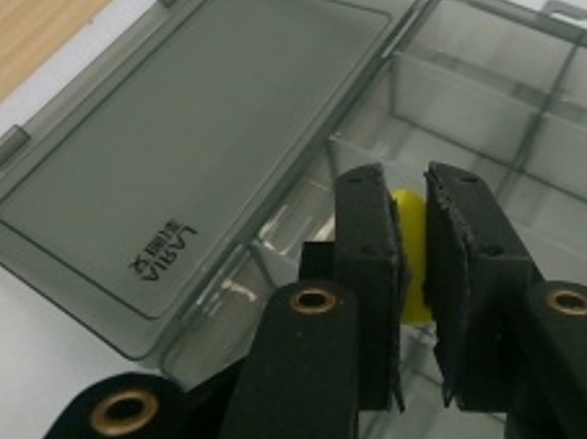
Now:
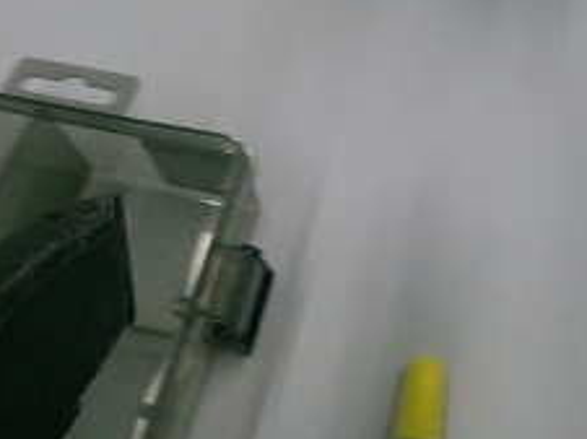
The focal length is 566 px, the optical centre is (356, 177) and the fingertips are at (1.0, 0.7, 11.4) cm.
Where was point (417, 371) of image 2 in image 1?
out of view
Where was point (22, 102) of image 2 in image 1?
[570, 27]
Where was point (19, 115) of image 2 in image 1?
[554, 37]
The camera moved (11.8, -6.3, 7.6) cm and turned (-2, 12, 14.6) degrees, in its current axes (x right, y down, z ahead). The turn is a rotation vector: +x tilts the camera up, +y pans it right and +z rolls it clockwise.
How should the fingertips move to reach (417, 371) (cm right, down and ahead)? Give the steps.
Same point in image 1: out of view, so can't triangulate
Depth by eye ≈ 16.3 cm
Right of the camera = (x − centre x) × depth ÷ focal length = (417 − 356) × 16.3 ÷ 566 = 1.8 cm
Down from the camera = (y − centre y) × depth ÷ focal length = (371 − 177) × 16.3 ÷ 566 = 5.6 cm
From the fingertips = (right, down, depth) − fingertips = (1.8, 5.6, 16.3) − (1.0, 0.7, 11.4) = (0.8, 4.9, 4.9) cm
Is that point where the fingertips would close? no
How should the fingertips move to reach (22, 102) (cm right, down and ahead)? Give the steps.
Same point in image 1: (570, 27)
Lens distortion: small
Without the rotation = (570, 27) rotated by (2, -12, -14.6) degrees = (401, -19)
Parallax in x = 401 − 22 = 379 px
Pixels from centre = 401 − 356 = 45 px
Depth = (focal length × move right − pixels from centre × move ahead) ÷ parallax = (566 × 11.8 − 45 × 7.6) ÷ 379 = (6678.8 − 342) ÷ 379 = 6336.8 ÷ 379 = 16.7 cm
Right of the camera = (x − centre x) × depth ÷ focal length = (22 − 356) × 16.7 ÷ 566 = -9.9 cm
Down from the camera = (y − centre y) × depth ÷ focal length = (102 − 177) × 16.7 ÷ 566 = -2.2 cm
From the fingertips = (right, down, depth) − fingertips = (-9.9, -2.2, 16.7) − (1.0, 0.7, 11.4) = (-10.9, -2.9, 5.3) cm
Is that point where the fingertips would close? no
